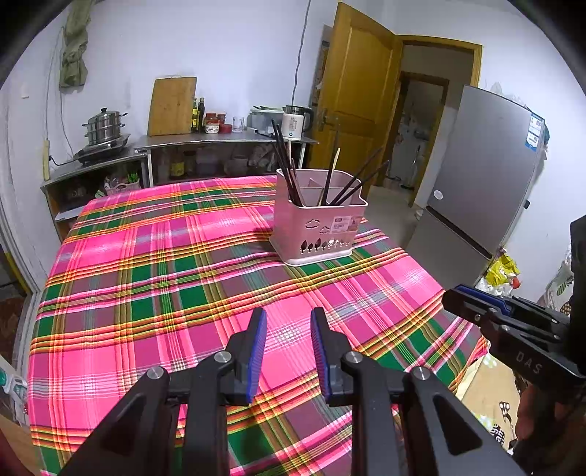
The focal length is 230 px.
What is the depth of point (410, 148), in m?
3.237
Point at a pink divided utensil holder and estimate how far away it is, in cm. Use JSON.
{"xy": [312, 233], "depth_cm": 36.1}
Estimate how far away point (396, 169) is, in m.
3.356
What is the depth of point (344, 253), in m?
0.431
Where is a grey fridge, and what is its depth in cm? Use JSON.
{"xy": [477, 200], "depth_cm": 79.7}
